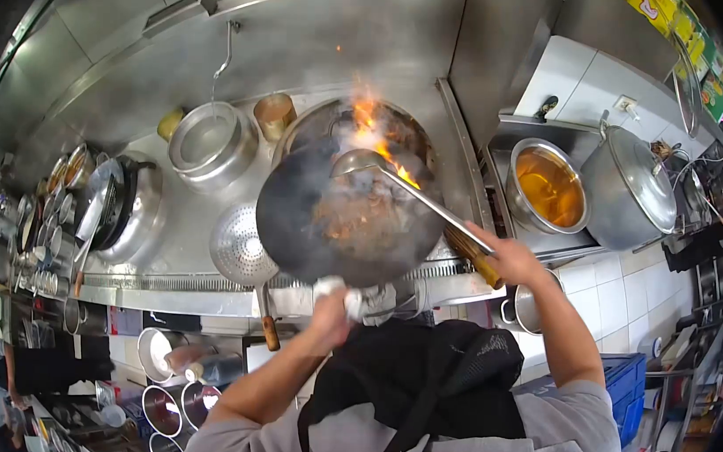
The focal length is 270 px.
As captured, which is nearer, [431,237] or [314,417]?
[314,417]

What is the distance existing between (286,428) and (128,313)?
6.496 feet

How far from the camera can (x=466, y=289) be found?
28.32 inches

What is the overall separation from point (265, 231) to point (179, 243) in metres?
0.56

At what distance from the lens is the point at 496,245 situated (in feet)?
1.51

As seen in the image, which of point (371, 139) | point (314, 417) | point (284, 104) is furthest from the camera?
point (284, 104)

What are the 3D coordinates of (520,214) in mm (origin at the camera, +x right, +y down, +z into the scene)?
(444, -33, 661)

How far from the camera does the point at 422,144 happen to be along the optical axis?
82.0 centimetres

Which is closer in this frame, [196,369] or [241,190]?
[196,369]

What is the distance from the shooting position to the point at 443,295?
0.72m

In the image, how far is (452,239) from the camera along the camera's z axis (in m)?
0.80

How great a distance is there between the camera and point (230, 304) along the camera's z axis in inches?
28.86

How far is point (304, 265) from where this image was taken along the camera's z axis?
56.4 cm

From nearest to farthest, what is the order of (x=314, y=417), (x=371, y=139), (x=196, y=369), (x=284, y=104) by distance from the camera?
(x=314, y=417)
(x=196, y=369)
(x=371, y=139)
(x=284, y=104)

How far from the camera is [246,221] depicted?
0.81 m

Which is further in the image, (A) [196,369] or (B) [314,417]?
(A) [196,369]

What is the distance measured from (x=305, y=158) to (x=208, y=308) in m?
0.56

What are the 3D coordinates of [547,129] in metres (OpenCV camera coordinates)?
(0.658, -0.342, 0.745)

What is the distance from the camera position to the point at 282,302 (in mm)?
734

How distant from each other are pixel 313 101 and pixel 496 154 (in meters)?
0.74

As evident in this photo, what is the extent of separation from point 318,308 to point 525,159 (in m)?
0.67

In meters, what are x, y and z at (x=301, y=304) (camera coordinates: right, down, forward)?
(-0.165, 0.218, 0.715)

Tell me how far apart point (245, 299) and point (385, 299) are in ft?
1.35
